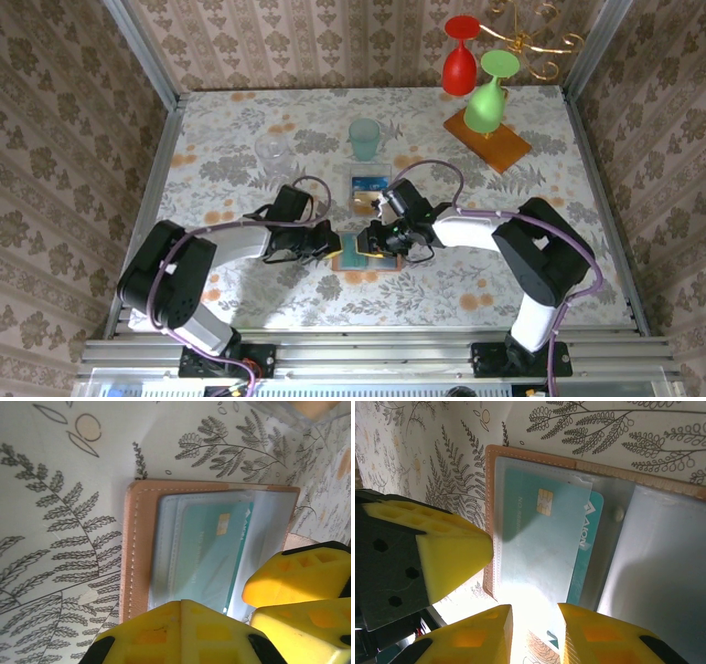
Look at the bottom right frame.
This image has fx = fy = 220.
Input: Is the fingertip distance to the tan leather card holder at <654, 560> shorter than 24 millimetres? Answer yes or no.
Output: No.
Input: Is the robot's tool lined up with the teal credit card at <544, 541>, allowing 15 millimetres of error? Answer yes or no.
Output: No.
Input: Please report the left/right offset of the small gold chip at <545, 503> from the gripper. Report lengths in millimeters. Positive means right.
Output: +5
